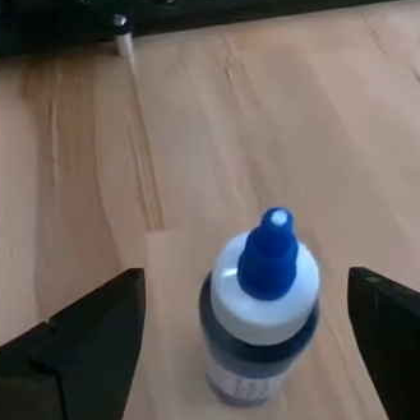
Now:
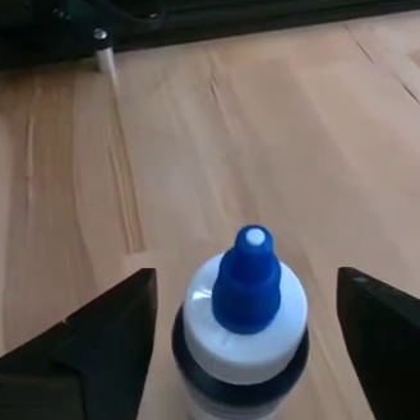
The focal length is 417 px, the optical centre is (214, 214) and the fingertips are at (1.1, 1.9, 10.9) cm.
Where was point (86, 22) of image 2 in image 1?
[106, 7]
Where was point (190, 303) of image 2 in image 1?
[218, 271]
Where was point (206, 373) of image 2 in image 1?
[228, 333]
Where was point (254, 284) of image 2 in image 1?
[274, 257]
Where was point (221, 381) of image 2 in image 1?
[241, 340]
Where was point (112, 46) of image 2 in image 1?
[132, 31]
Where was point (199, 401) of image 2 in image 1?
[219, 358]
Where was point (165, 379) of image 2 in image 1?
[182, 346]
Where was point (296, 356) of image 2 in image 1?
[307, 322]
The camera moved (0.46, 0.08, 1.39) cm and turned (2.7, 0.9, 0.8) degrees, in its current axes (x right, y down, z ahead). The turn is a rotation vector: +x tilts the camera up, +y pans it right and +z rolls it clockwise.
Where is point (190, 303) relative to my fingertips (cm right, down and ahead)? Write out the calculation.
In image 1: (218, 271)
Lens distortion: small
Corrected for the turn = (218, 271) rotated by (-2.7, -0.9, -0.8) degrees = (212, 291)
Disparity in x = 212 - 190 = 22 px
Pixels from centre = 212 - 214 = -2 px
Depth = (focal length × move right - pixels from centre × move ahead) / disparity = (417 × 0.46 - (-2) × 1.39) / 22 = (191.82 - (-2.78)) / 22 = 194.6 / 22 = 8.8 cm
Right of the camera = (x - centre x) × depth / focal length = (190 - 214) × 8.8 / 417 = -0.5 cm
Down from the camera = (y - centre y) × depth / focal length = (303 - 214) × 8.8 / 417 = 1.9 cm
Offset = (right, down, depth) - fingertips = (-0.5, 1.9, 8.8) - (1.1, 1.9, 10.9) = (-1.6, 0.0, -2.1) cm
Between the fingers? yes
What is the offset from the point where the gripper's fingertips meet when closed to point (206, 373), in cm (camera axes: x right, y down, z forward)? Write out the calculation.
In image 1: (228, 333)
Lens distortion: small
Corrected for the turn = (228, 333) rotated by (-2.7, -0.9, -0.8) degrees = (223, 354)
Disparity in y = 354 - 373 = -19 px
Pixels from centre = 354 - 214 = 140 px
Depth = (focal length × move down - pixels from centre × move ahead) / disparity = (417 × 0.08 - 140 × 1.39) / (-19) = (33.36 - 194.6) / (-19) = -161.24 / (-19) = 8.5 cm
Right of the camera = (x - centre x) × depth / focal length = (206 - 214) × 8.5 / 417 = -0.2 cm
Down from the camera = (y - centre y) × depth / focal length = (373 - 214) × 8.5 / 417 = 3.2 cm
Offset = (right, down, depth) - fingertips = (-0.2, 3.2, 8.5) - (1.1, 1.9, 10.9) = (-1.3, 1.3, -2.4) cm
Between the fingers? maybe
